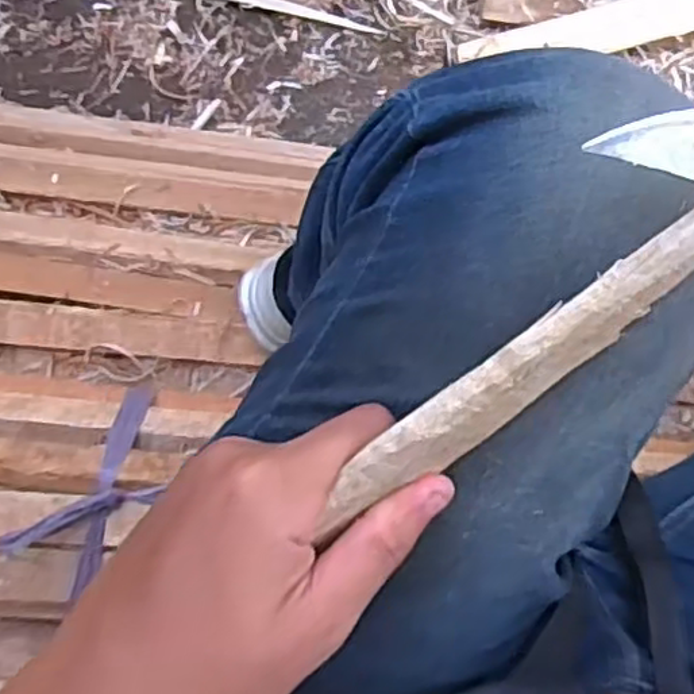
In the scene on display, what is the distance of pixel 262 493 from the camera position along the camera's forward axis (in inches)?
10.08

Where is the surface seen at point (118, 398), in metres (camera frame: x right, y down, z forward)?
(-0.163, 0.031, 0.656)

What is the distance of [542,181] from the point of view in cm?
25.0

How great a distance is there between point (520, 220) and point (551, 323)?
3.7cm

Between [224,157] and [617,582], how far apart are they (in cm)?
51.9

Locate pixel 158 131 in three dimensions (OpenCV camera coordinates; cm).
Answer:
(-18.6, -22.0, 83.2)

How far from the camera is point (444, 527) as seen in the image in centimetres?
29.7

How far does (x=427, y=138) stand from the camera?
0.289m

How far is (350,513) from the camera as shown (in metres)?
0.271

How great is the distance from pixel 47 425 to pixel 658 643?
0.413m

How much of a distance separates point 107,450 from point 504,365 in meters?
0.413

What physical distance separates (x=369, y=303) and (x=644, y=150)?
0.123 meters

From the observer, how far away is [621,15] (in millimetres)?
928

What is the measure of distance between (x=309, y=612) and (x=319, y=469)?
0.040 meters

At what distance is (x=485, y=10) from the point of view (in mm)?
942

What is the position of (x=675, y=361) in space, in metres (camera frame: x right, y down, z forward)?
(0.110, 0.004, 0.267)

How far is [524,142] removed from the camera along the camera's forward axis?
0.258 metres

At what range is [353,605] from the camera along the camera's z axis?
0.269m
